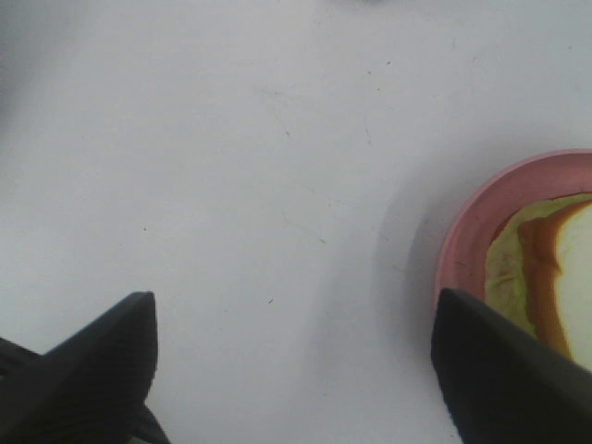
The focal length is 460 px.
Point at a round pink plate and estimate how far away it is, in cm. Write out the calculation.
Location: (467, 223)
Edges: (434, 291), (576, 150)
Span in pixels = sqrt((576 - 434)**2 + (291 - 150)**2) = 200 px
Real span ~ 13.2 cm
Depth = focal length * real span / span in pixels = 460 * 13.2 / 200 = 30.4 cm
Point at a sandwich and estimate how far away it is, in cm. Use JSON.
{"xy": [555, 268], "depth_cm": 27.2}
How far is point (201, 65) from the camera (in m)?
0.35
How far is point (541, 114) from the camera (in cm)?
34.4
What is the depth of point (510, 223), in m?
0.30
